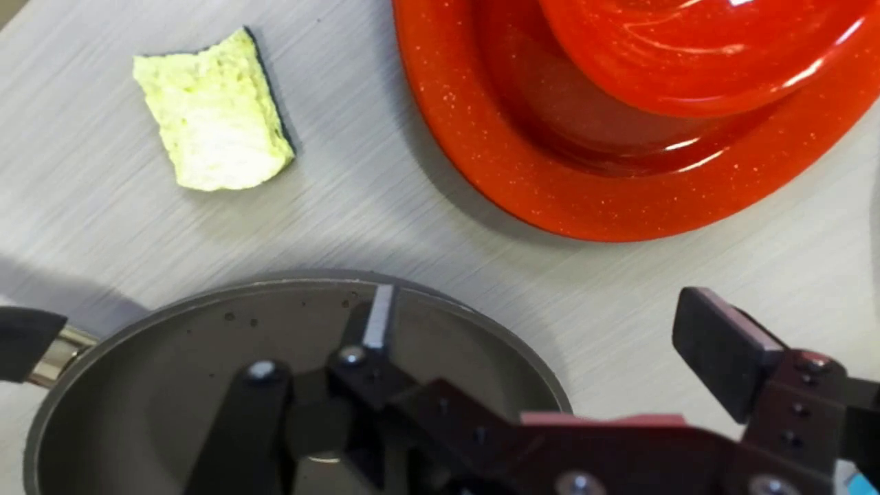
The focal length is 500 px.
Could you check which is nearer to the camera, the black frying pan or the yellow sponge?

the yellow sponge

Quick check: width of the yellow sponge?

0.053 m

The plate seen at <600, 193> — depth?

0.277 m

